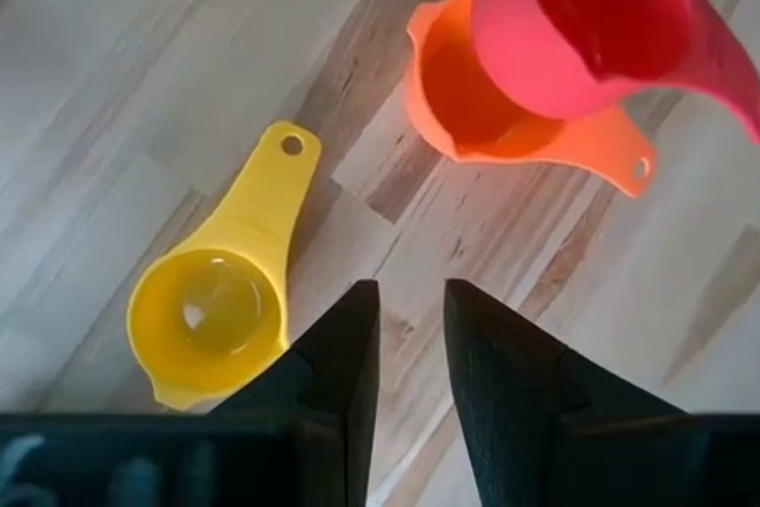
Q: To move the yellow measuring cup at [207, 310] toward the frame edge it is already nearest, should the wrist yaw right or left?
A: Right.
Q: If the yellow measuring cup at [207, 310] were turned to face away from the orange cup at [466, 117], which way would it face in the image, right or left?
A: Left.
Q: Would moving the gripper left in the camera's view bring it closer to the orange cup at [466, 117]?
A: No.
